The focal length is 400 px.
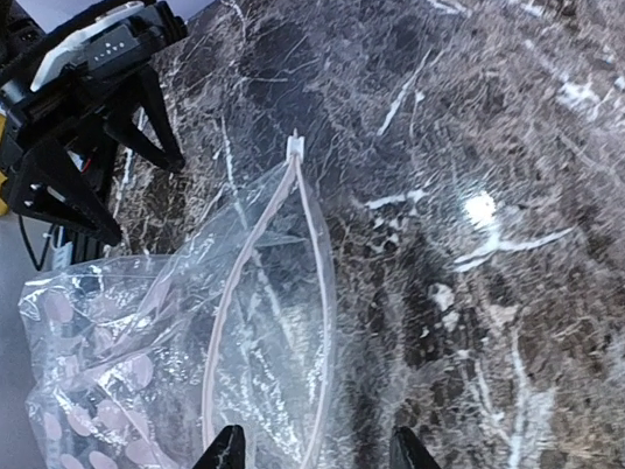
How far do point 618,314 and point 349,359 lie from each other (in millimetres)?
155

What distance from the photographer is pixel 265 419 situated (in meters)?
0.240

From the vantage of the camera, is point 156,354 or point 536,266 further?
point 156,354

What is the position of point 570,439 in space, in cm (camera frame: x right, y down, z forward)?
(12.9, 10.2, 15.2)

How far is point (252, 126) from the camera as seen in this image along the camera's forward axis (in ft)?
1.129

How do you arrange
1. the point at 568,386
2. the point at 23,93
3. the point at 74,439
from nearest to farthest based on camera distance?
1. the point at 568,386
2. the point at 23,93
3. the point at 74,439

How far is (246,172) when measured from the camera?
32.7cm

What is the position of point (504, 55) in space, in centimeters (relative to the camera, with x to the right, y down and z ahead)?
(13.7, -12.9, 24.4)

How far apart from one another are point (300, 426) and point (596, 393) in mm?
171

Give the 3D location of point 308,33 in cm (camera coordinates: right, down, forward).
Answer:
(-0.4, -19.6, 35.7)

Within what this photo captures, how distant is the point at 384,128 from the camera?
0.274 m

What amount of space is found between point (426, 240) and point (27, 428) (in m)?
0.528

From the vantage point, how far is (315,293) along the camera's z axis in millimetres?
255

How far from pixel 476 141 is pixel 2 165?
0.984 feet

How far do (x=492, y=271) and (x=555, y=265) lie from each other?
1.42 inches

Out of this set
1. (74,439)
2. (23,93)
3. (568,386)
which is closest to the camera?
(568,386)

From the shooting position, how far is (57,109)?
200mm

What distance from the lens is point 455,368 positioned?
0.197 meters

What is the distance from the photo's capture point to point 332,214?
270 millimetres

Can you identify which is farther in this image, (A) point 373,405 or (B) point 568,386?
(A) point 373,405

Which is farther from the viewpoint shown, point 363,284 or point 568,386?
point 363,284

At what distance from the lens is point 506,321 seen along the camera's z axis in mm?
191

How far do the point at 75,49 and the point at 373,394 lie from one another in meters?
0.255
